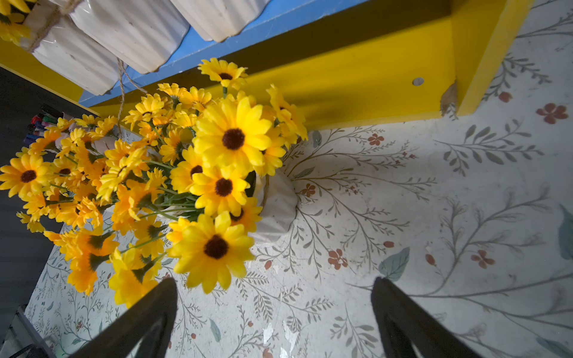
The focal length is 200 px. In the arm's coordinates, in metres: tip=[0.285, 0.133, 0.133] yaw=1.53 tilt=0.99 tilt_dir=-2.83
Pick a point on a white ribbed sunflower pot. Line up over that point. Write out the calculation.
White ribbed sunflower pot: pixel (66, 51)
Going straight down, the gripper lands at: (337, 283)
Gap right in the picture: about -0.228 m
Gap up in the picture: about 0.212 m
Picture right, in the arm's axes = (cos(yaw), sin(yaw)) = (cos(1.53), sin(1.53)) = (0.041, 0.999)
Picture up, in the arm's axes = (-sin(yaw), cos(yaw)) = (-0.999, 0.041)
Move = gap right * picture right + gap up * picture up = -0.228 * (0.041, 0.999) + 0.212 * (-0.999, 0.041) = (-0.221, -0.219) m
Goal = tip + move = (0.285, 0.133) + (-0.221, -0.219) = (0.064, -0.086) m
Distance to move = sqrt((-0.221)^2 + (-0.219)^2) = 0.311 m
Lined up to begin with (within 0.02 m)? 0.311 >= 0.02, so no
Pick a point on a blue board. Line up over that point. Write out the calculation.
Blue board: pixel (285, 15)
Going straight down, the gripper lands at: (337, 283)
Gap right in the picture: about 0.015 m (as if seen from straight overhead; perspective puts the point's pixel left of the landing spot)
Gap up in the picture: about 0.156 m
Picture right, in the arm's axes = (cos(yaw), sin(yaw)) = (cos(1.53), sin(1.53)) = (0.041, 0.999)
Picture up, in the arm's axes = (-sin(yaw), cos(yaw)) = (-0.999, 0.041)
Move = gap right * picture right + gap up * picture up = 0.015 * (0.041, 0.999) + 0.156 * (-0.999, 0.041) = (-0.155, 0.021) m
Goal = tip + move = (0.285, 0.133) + (-0.155, 0.021) = (0.130, 0.154) m
Distance to move = sqrt((-0.155)^2 + 0.021^2) = 0.156 m
Lined up to begin with (within 0.02 m)? 0.156 >= 0.02, so no
